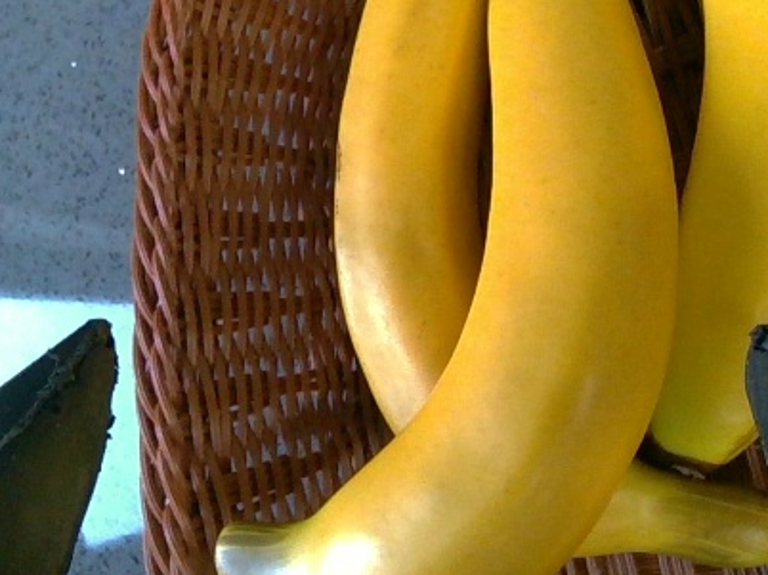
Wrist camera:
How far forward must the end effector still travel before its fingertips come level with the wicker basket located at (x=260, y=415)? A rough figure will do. Still 8 cm.
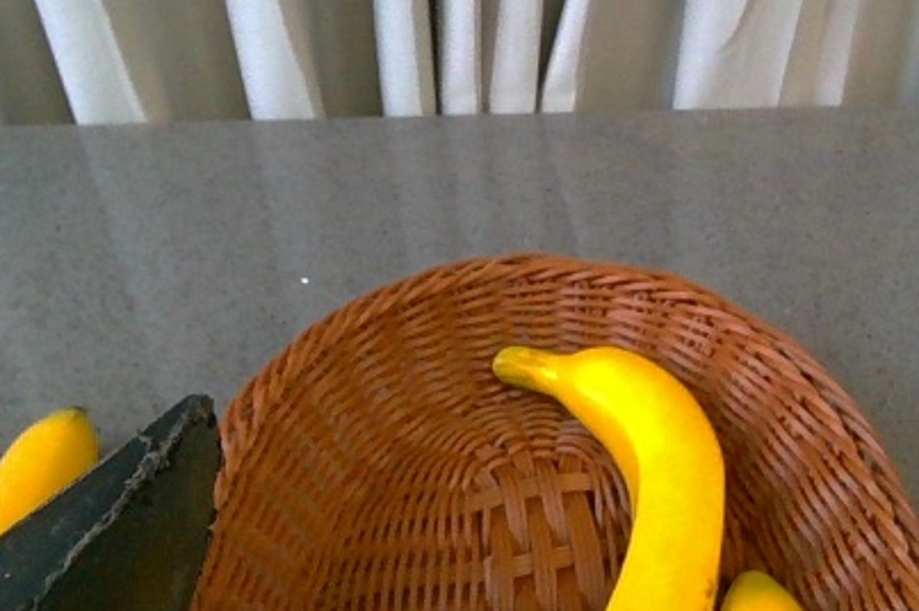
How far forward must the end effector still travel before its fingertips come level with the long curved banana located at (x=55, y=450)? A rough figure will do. Still 19 cm.
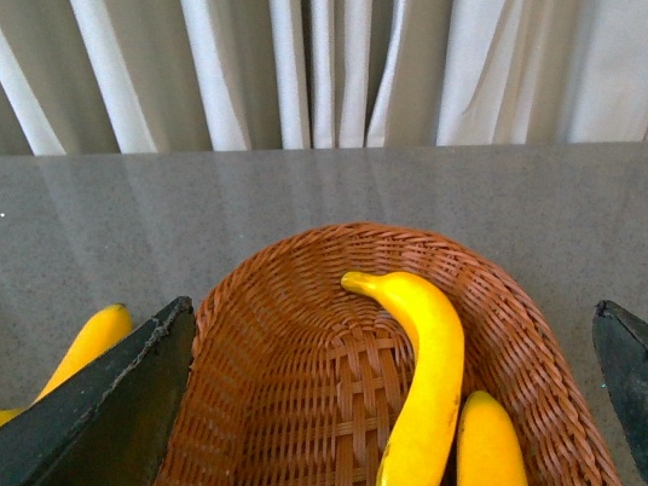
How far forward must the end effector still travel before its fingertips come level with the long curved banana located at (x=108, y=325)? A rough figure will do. Still 19 cm.
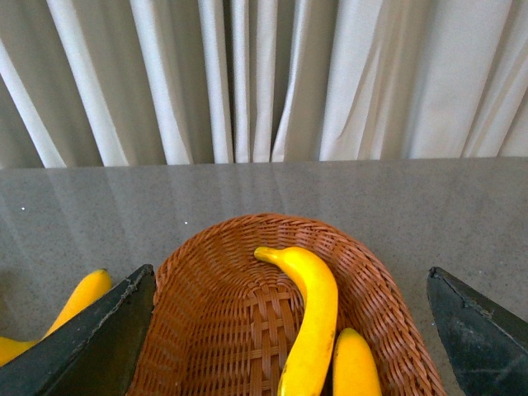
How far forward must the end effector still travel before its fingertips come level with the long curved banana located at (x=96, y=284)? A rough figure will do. Still 19 cm.
